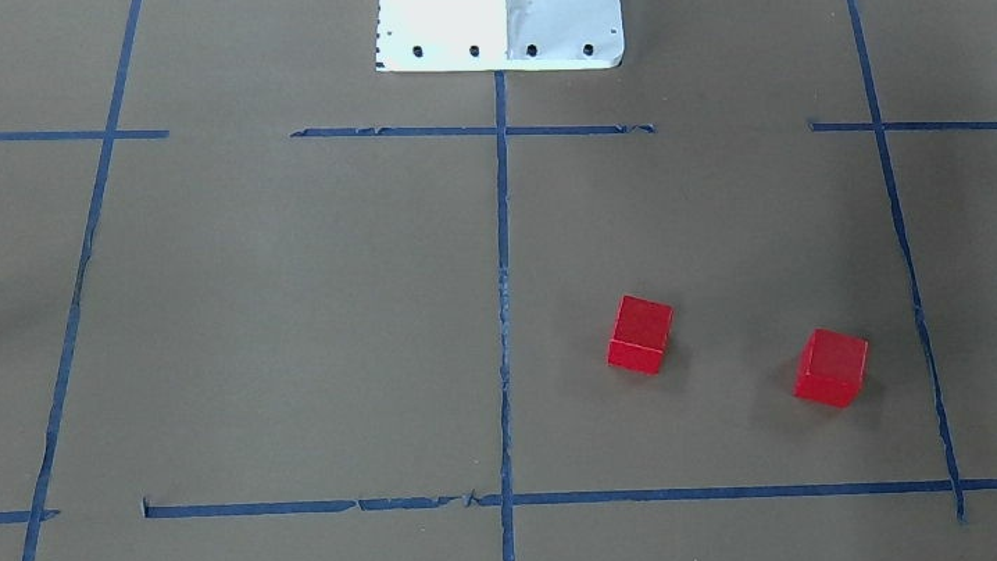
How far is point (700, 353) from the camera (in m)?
0.901
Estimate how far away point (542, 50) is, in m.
1.024
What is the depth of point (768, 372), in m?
0.894
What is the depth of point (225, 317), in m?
0.893
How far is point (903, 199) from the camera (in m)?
0.988
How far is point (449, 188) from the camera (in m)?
0.970
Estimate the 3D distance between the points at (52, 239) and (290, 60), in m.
0.302
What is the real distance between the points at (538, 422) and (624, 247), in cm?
20.3
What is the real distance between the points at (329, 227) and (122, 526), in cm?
33.5
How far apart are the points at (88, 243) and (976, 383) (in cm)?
85.6
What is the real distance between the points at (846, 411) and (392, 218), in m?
0.475
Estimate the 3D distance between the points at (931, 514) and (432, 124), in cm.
62.0
